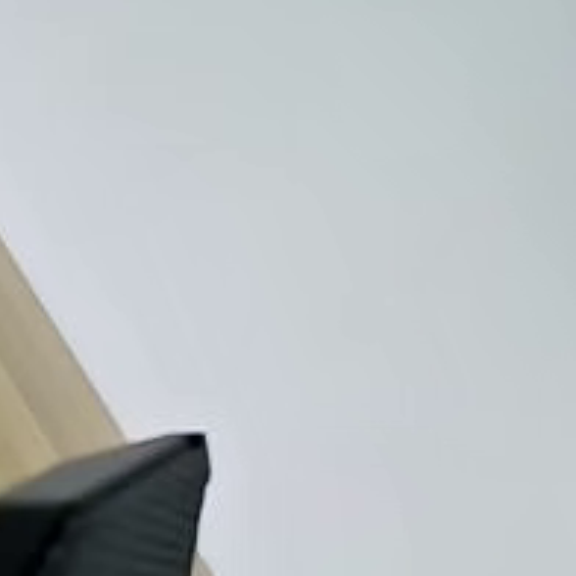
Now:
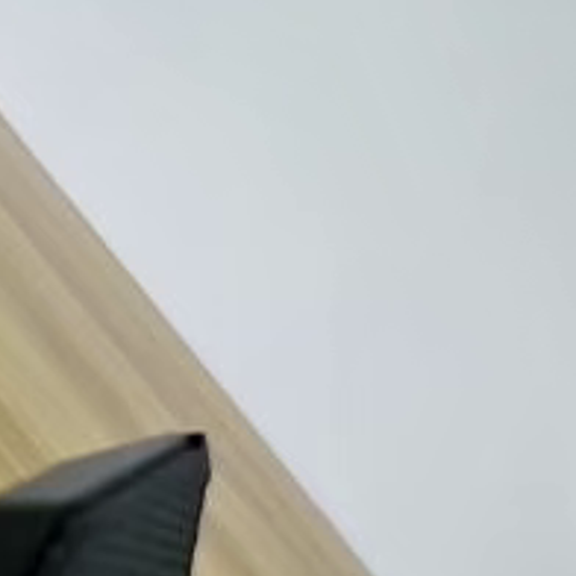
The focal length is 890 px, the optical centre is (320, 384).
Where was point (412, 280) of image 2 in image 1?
[375, 450]
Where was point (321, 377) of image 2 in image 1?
[277, 536]
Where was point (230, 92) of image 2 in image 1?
[217, 255]
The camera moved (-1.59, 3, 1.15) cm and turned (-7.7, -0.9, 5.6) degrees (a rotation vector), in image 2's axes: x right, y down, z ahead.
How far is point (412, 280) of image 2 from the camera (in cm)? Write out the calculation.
In image 1: (375, 450)
Lens distortion: small
Without the rotation = (375, 450) rotated by (7.7, 0.9, -5.6) degrees = (389, 324)
Disparity in y = 324 - 280 = 44 px
Pixels from centre = 324 - 384 = -60 px
Depth = (focal length * move down - pixels from centre * move ahead) / disparity = (890 * 3 - (-60) * 1.15) / 44 = (2670 - (-69)) / 44 = 2739 / 44 = 62.2 cm
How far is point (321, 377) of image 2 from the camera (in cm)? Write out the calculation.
In image 1: (277, 536)
Lens distortion: small
Without the rotation = (277, 536) rotated by (7.7, 0.9, -5.6) degrees = (301, 418)
Disparity in y = 418 - 377 = 41 px
Pixels from centre = 418 - 384 = 34 px
Depth = (focal length * move down - pixels from centre * move ahead) / disparity = (890 * 3 - 34 * 1.15) / 41 = (2670 - 39.1) / 41 = 2630.9 / 41 = 64.2 cm
